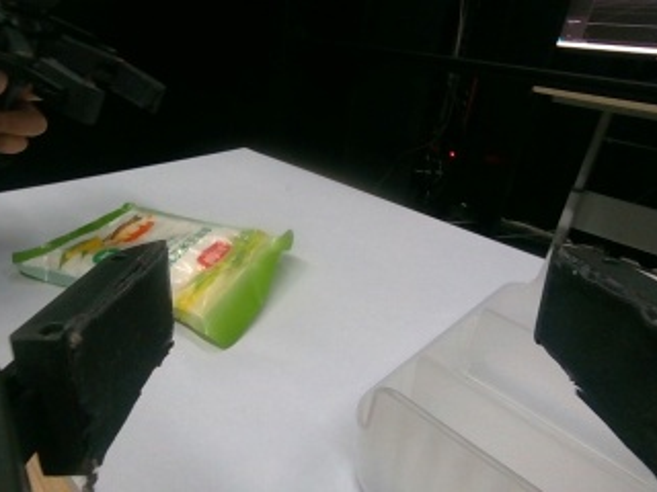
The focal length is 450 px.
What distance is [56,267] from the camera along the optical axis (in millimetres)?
378

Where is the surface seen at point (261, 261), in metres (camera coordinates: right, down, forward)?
(-0.060, 0.014, 0.400)

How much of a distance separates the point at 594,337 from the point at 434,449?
0.12m

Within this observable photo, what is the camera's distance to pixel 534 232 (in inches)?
80.39

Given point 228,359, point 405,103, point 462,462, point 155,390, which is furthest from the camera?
point 405,103

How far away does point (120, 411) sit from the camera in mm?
77

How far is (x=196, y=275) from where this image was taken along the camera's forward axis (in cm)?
37.1

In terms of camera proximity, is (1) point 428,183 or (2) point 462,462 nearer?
(2) point 462,462

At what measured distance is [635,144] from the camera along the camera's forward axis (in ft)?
5.23

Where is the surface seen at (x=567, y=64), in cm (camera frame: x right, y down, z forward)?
(81.6, -62.3, 155.3)

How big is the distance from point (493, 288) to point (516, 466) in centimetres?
24.8

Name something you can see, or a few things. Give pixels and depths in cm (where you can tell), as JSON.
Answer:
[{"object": "tray", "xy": [491, 408], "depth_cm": 24.0}, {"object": "bag", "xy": [173, 255]}]

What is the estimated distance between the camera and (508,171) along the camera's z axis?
6.686 ft

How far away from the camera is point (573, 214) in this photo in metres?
1.68

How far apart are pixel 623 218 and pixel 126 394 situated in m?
1.85

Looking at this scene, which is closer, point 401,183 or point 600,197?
point 600,197

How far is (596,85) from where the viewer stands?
3.399 ft

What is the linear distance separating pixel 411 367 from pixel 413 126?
1.93 meters
